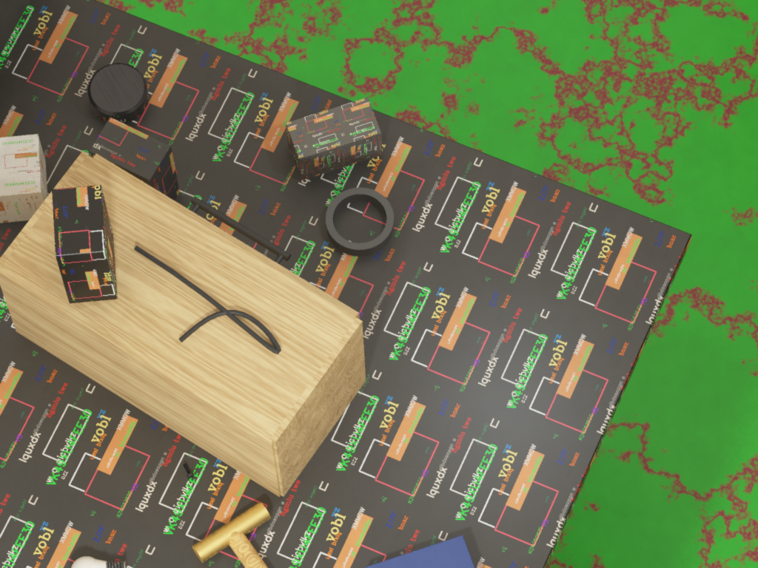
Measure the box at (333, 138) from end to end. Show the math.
Actual span ≈ 12.8 cm
Edges: (291, 152), (377, 125)
Apparent span = √((377 - 291)² + (152 - 125)²) = 90 px
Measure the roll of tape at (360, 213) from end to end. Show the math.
Actual span ≈ 10.1 cm
Edges: (360, 187), (360, 256)
Apparent span = 256 - 187 = 69 px
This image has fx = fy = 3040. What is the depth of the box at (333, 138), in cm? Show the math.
Distance = focal length × actual span / apparent span = 3040 × 12.8 / 90 = 432.4 cm
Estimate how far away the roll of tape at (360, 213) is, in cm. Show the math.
Distance = focal length × actual span / apparent span = 3040 × 10.1 / 69 = 445.0 cm
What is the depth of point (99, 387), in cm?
421.3
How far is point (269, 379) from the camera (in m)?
3.978
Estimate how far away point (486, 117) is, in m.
5.149
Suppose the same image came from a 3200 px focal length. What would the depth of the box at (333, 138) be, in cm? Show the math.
Distance = focal length × actual span / apparent span = 3200 × 12.8 / 90 = 455.1 cm
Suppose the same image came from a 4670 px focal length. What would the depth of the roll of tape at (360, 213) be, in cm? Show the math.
Distance = focal length × actual span / apparent span = 4670 × 10.1 / 69 = 683.6 cm
